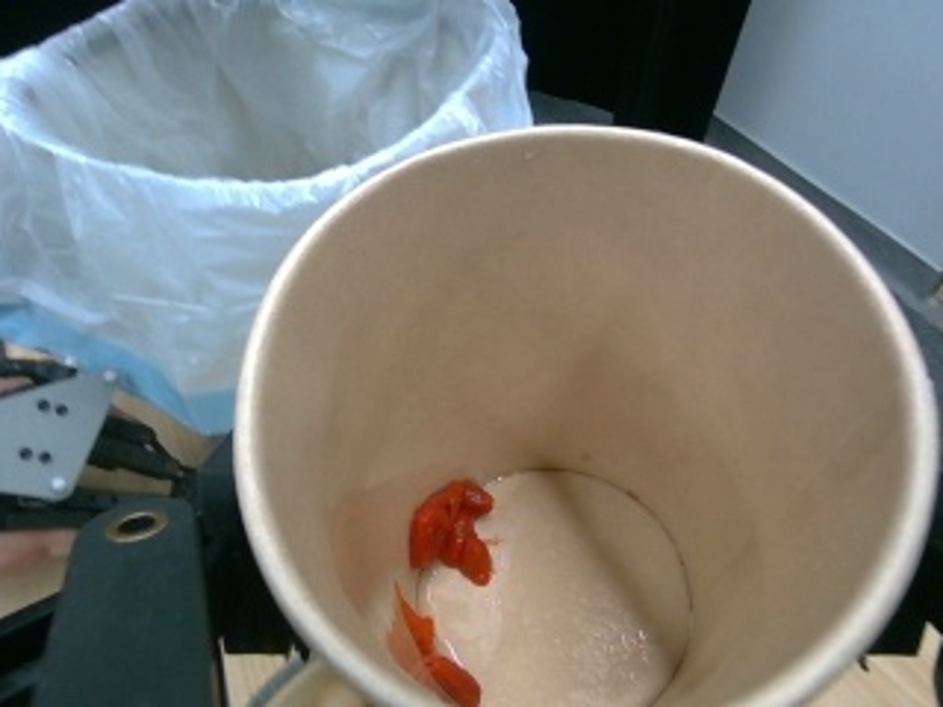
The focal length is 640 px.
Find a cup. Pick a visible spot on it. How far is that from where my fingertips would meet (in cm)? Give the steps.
Where the fingertips would meet: pixel (544, 390), depth ≈ 11.2 cm
Cup: pixel (579, 428), depth ≈ 16.0 cm
Forward = object depth - fingertip depth = 16.0 - 11.2 = 4.8 cm
Right of the fingertips ≈ 1.2 cm
Down from the fingertips ≈ 1.2 cm
Total distance = sqrt(forward^2 + right^2 + down^2) = sqrt(4.8^2 + 1.2^2 + 1.2^2) = 5.1 cm
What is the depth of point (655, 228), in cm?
10.0
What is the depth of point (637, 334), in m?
0.12
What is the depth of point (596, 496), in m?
0.17
